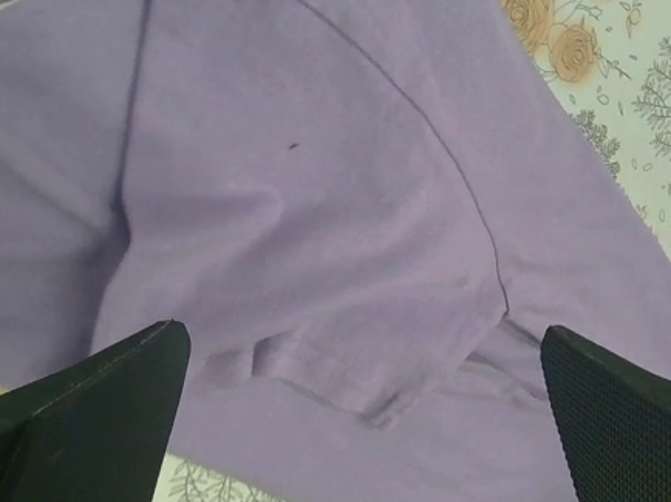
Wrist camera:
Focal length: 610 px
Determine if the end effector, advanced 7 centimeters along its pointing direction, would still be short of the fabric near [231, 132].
yes

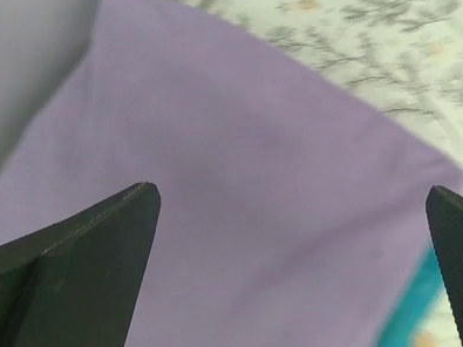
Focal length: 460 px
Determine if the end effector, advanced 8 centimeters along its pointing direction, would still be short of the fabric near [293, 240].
no

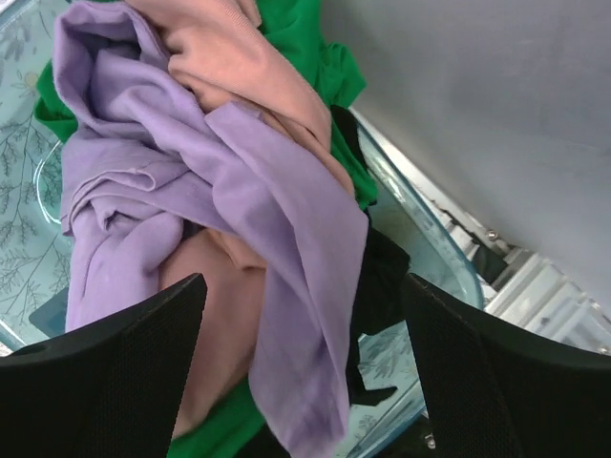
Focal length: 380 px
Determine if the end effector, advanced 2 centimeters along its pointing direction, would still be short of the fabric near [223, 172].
yes

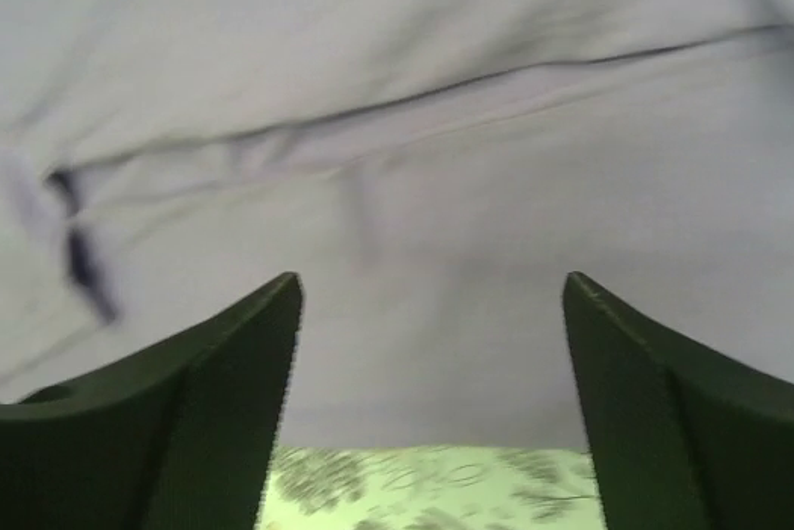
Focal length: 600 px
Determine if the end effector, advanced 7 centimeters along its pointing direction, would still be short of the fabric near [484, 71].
yes

